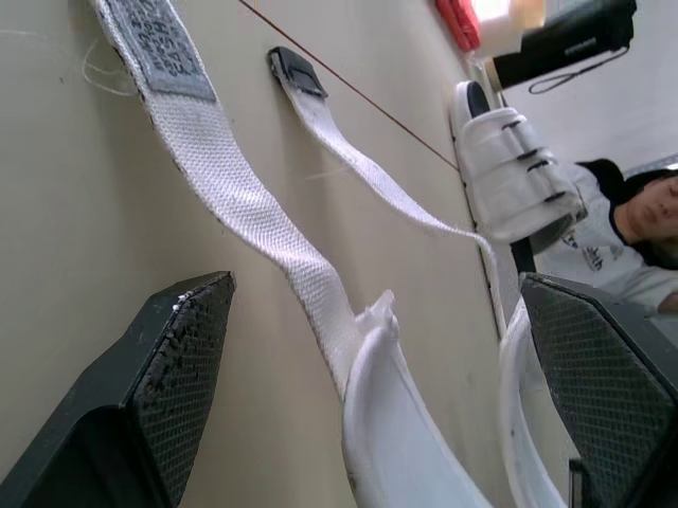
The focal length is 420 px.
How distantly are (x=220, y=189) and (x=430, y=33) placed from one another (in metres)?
0.37

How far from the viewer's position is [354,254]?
16.3cm

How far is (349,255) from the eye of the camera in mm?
160

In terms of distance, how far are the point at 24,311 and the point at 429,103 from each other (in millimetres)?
315

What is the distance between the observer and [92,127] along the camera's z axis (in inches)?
3.32

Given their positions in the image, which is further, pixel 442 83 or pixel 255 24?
pixel 442 83

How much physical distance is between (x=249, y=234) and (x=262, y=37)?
0.09 meters

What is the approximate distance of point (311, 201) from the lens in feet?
0.49

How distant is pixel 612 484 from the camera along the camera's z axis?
2.59 inches

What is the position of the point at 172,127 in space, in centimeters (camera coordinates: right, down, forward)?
(-3.6, -2.7, 9.0)

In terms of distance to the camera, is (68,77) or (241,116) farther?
(241,116)

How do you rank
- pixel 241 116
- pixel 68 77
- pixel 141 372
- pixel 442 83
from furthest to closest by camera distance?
pixel 442 83, pixel 241 116, pixel 68 77, pixel 141 372

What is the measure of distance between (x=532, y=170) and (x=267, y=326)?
30.6 cm

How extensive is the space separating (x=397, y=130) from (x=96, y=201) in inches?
7.77

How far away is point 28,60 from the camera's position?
3.09 inches

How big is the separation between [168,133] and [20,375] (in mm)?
53

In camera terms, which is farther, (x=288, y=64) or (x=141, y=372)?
(x=288, y=64)

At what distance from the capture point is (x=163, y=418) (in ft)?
0.21

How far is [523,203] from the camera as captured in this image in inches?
13.38

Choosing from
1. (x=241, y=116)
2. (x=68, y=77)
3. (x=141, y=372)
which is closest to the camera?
(x=141, y=372)

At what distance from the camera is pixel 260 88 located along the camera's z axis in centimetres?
13.8

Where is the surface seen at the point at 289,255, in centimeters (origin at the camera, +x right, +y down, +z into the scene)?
(-1.1, 0.1, 9.4)

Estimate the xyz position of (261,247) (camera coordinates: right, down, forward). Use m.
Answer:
(-0.017, -0.001, 0.093)
